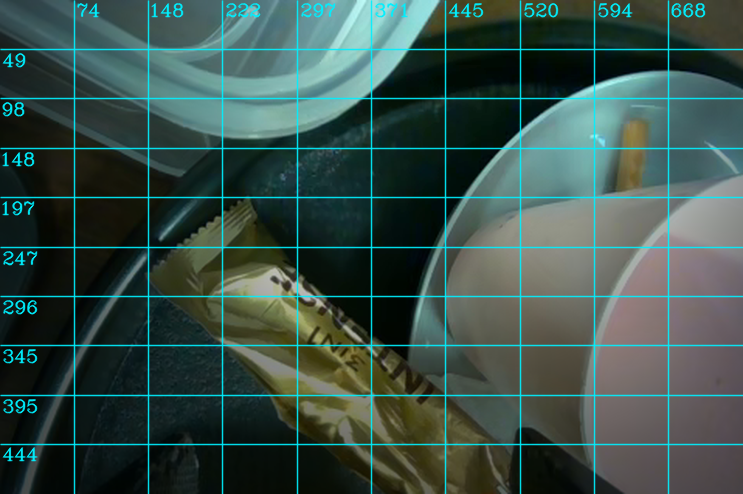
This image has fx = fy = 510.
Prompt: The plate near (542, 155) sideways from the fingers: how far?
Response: 63 mm to the right or so.

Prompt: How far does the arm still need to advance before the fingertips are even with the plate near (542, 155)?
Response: 100 mm from the fingertips.

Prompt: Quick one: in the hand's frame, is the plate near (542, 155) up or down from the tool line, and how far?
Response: About 35 mm up.

